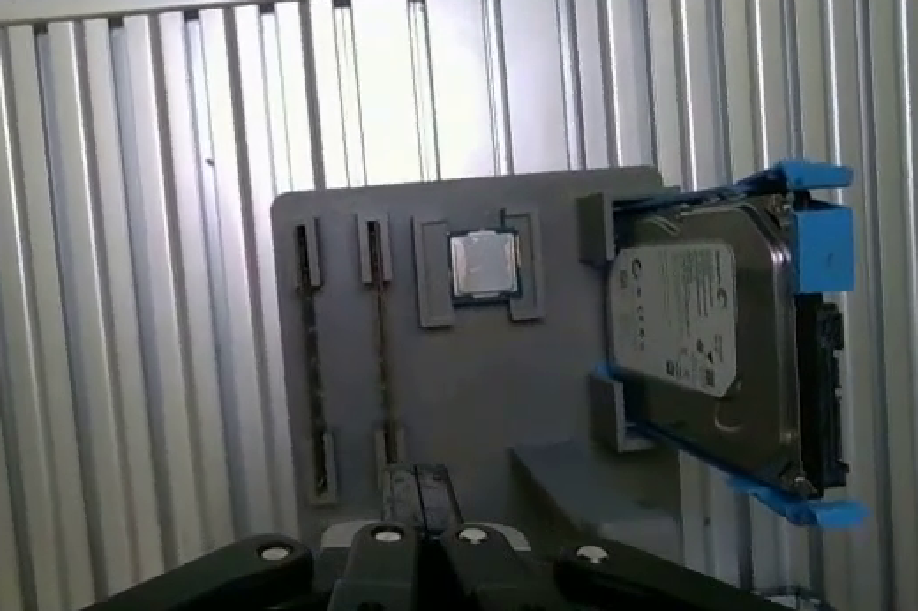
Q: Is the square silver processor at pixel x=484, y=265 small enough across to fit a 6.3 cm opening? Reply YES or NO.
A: YES
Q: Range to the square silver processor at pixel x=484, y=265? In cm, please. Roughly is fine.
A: 35 cm, roughly.
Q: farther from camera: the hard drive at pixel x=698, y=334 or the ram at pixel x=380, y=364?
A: The ram, by depth.
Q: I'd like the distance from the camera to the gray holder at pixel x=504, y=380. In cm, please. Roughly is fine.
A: The depth is 37 cm.
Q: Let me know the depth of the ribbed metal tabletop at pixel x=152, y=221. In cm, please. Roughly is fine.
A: Around 37 cm.
